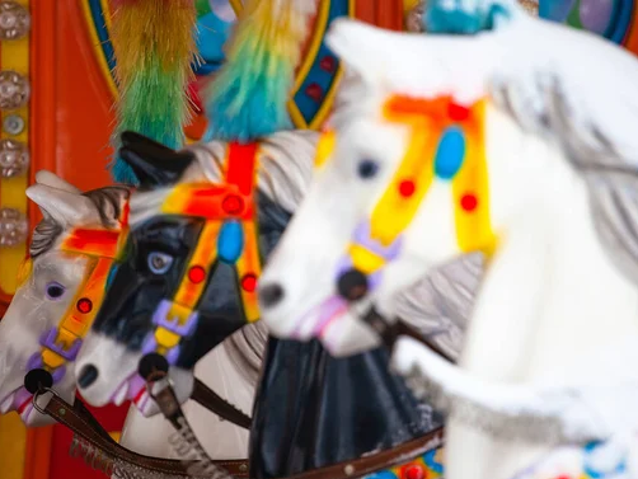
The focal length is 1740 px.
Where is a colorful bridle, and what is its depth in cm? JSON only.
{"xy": [211, 247], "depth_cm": 206.9}
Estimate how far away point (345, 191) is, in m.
1.679
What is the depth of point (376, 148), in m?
1.665
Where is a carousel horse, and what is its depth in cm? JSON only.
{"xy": [220, 303], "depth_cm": 207.4}
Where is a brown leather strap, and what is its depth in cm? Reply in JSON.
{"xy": [325, 472], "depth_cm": 190.1}
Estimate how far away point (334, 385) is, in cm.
194.0
